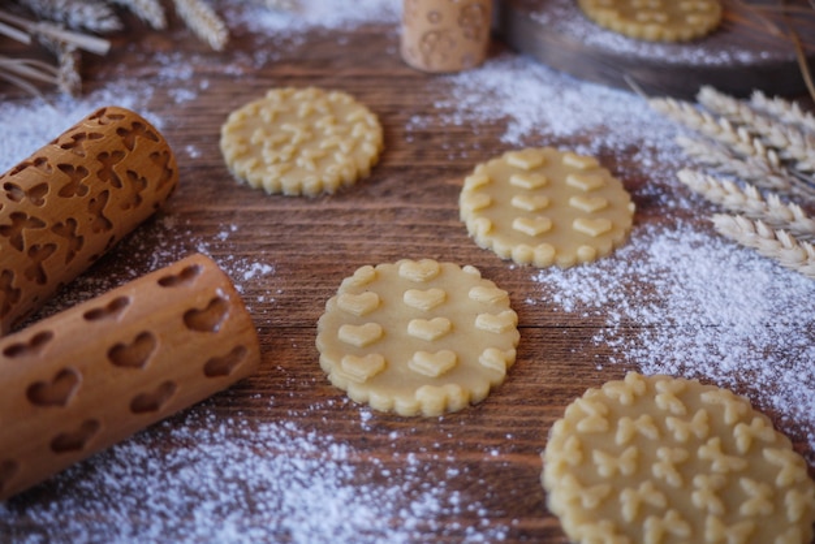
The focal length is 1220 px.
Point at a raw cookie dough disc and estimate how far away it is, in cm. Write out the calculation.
Pixel: (418, 337)
Endpoints: (317, 337), (517, 335)
Size in the image = sqrt((517 - 317)**2 + (337 - 335)**2) = 200 px
Physical size ~ 6.5 cm
Distance = focal length * physical size / size in the image = 1220 * 6.5 / 200 = 39.6 cm
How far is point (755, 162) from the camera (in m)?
0.449
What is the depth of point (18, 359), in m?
0.344
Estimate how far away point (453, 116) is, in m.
0.501
